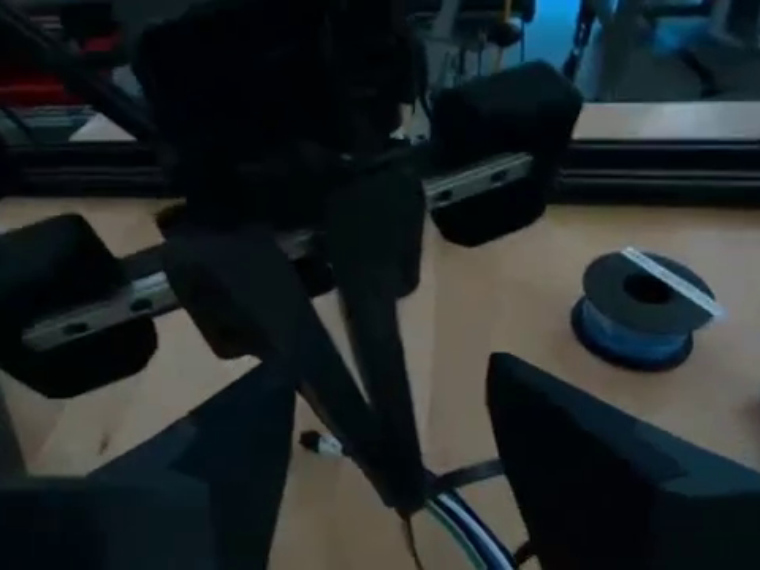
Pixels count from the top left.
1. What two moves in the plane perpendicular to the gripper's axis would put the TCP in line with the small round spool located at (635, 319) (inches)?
5.8 to the right / 2.3 down
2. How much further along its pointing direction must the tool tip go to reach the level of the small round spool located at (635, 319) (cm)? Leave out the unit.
15.7
